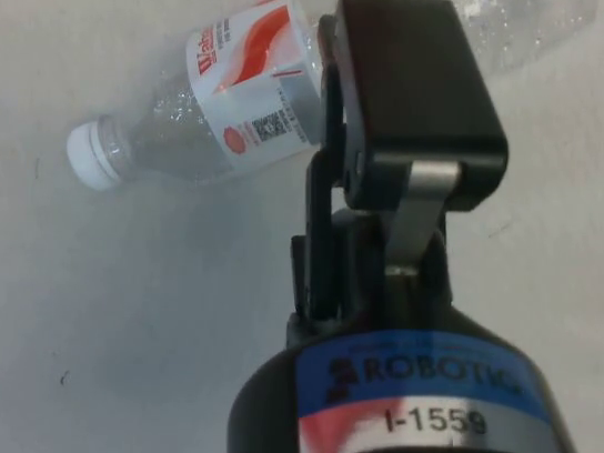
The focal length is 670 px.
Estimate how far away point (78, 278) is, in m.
0.409
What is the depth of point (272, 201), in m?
0.376
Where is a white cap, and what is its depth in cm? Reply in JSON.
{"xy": [89, 161], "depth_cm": 30.6}
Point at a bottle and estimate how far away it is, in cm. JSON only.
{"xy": [234, 110], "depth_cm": 27.0}
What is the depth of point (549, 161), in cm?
36.4
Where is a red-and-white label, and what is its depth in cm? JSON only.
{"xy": [247, 67], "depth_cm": 26.4}
